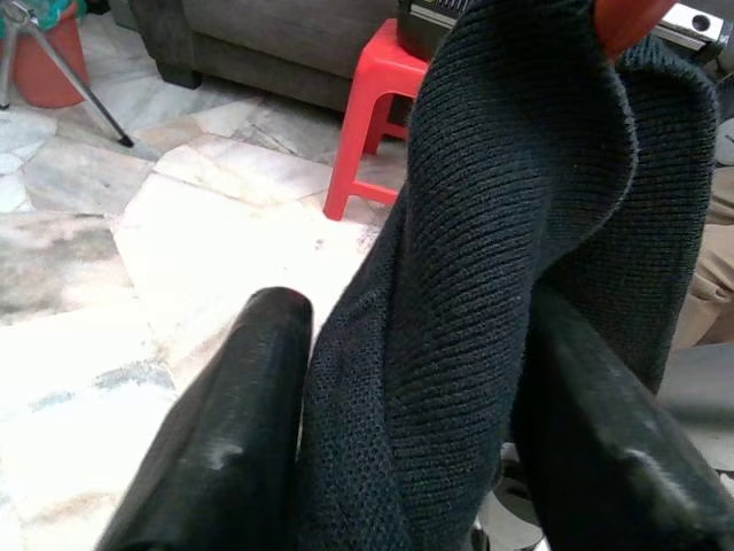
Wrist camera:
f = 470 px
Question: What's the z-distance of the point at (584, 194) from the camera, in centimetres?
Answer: approx. 6.8 centimetres

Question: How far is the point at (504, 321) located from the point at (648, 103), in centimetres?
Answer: approx. 4.4 centimetres

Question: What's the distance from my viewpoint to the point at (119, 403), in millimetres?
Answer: approx. 812 millimetres

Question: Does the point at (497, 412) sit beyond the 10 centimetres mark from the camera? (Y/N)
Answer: N

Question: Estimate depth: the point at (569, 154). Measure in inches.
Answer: approx. 2.6 inches

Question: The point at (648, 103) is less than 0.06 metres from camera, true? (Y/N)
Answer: N

